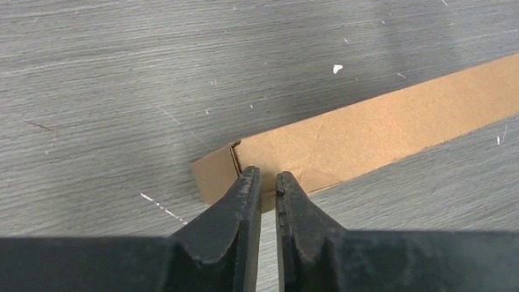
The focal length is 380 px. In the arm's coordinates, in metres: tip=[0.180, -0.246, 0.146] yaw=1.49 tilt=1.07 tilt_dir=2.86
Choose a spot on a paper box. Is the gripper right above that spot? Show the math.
Paper box: pixel (392, 118)
Going straight down, the gripper lands at: (203, 187)
Offset right in the image ≈ 0.061 m
Offset up in the image ≈ 0.029 m
Image right, in the arm's axes = (cos(yaw), sin(yaw)) = (cos(1.49), sin(1.49)) = (0.081, 0.997)
Image up, in the arm's axes = (-sin(yaw), cos(yaw)) = (-0.997, 0.081)
Move = offset right × image right + offset up × image up = 0.061 × (0.081, 0.997) + 0.029 × (-0.997, 0.081) = (-0.024, 0.063) m
Target = tip + move = (0.180, -0.246) + (-0.024, 0.063) = (0.156, -0.183) m
Distance to move = √((-0.024)² + 0.063²) = 0.067 m
Lined up (within 0.02 m)? 0.067 ≥ 0.02, so no
